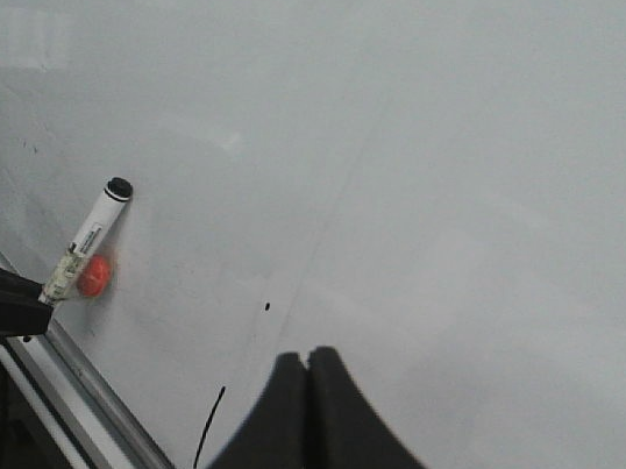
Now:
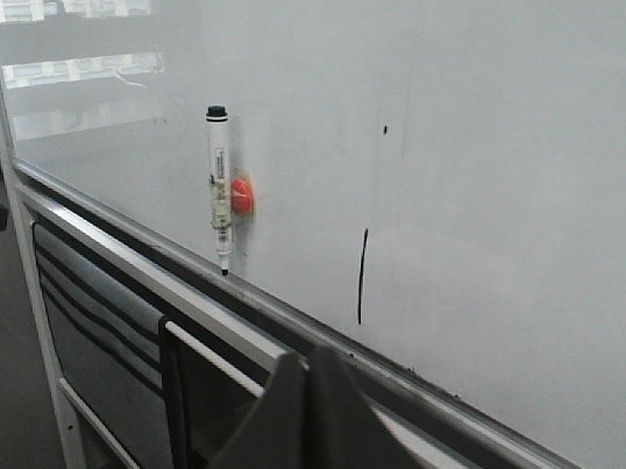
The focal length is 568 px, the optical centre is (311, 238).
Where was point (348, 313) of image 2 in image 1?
[185, 452]
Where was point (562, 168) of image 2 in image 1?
[431, 451]
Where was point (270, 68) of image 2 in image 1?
[162, 169]
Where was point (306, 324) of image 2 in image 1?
[140, 438]
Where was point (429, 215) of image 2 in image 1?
hidden
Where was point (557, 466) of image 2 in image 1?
out of view
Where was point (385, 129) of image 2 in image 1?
[267, 306]
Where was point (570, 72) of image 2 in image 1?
[464, 370]
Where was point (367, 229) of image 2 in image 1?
[224, 388]
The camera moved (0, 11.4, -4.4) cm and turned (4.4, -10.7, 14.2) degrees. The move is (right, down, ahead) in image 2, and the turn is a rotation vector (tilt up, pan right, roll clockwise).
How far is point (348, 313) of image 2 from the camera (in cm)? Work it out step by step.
Match in image 1: (185, 452)
Lens distortion: small
Corrected for the turn = (185, 452) rotated by (-4.4, 10.7, -14.2) degrees = (352, 511)
Parallax in y = 511 − 313 = 198 px
Pixels from centre = 511 − 238 = 273 px
Depth = (focal length × move down − pixels from centre × move ahead) / parallax = (568 × 11.4 − 273 × (-4.4)) / 198 = (6475.2 − (-1201.2)) / 198 = 7676.4 / 198 = 38.8 cm
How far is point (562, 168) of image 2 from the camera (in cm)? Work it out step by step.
Match in image 1: (431, 451)
Lens distortion: small
Corrected for the turn = (431, 451) rotated by (-4.4, 10.7, -14.2) degrees = (614, 465)
Parallax in y = 465 − 168 = 297 px
Pixels from centre = 465 − 238 = 227 px
Depth = (focal length × move down − pixels from centre × move ahead) / parallax = (568 × 11.4 − 227 × (-4.4)) / 297 = (6475.2 − (-998.8)) / 297 = 7474 / 297 = 25.2 cm
